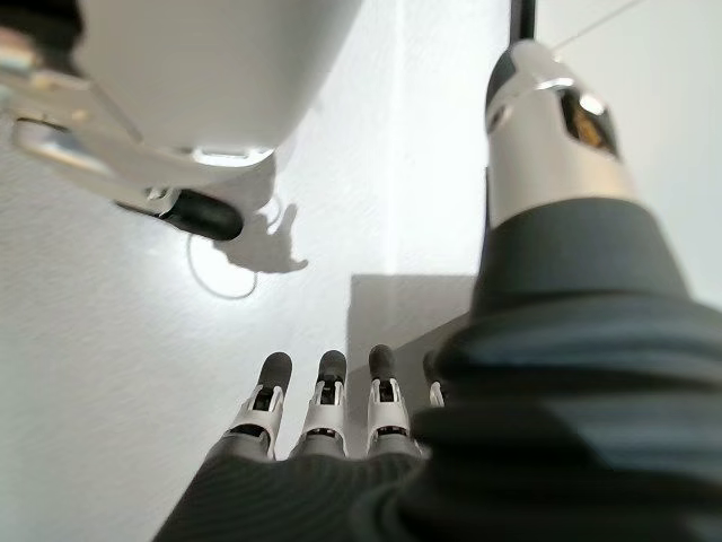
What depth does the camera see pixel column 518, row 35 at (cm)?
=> 66.2 centimetres
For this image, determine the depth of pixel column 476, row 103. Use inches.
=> 26.3 inches
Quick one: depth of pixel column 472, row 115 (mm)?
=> 672 millimetres
